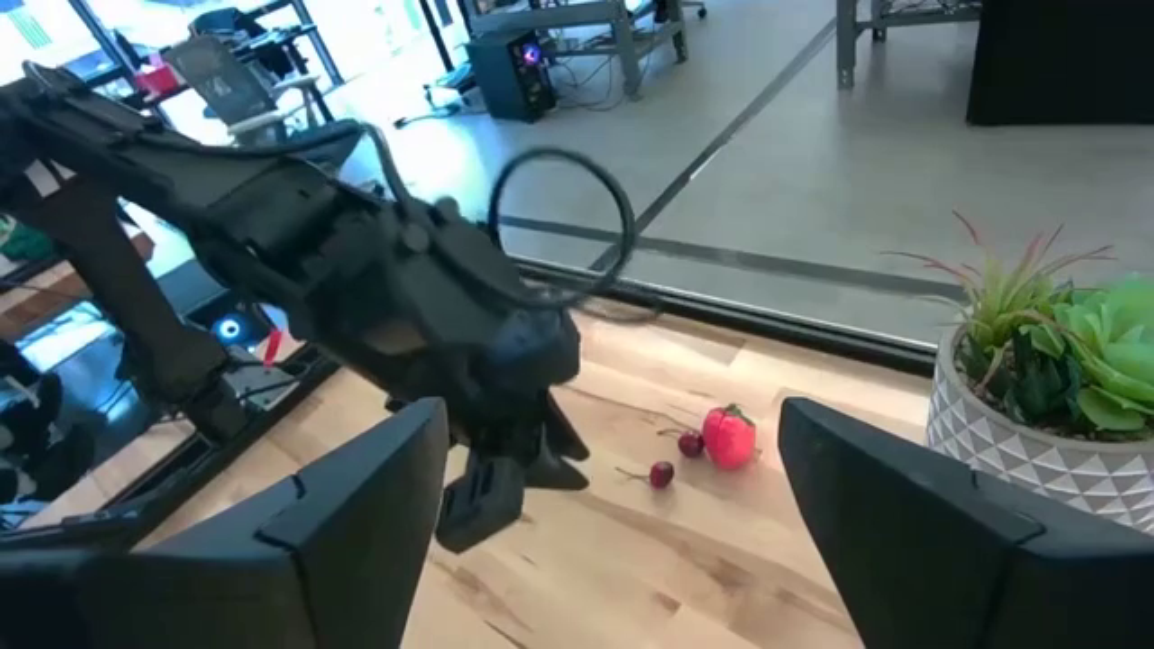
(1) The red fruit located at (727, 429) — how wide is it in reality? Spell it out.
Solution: Two inches
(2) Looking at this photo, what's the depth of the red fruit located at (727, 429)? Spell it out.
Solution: Nineteen inches
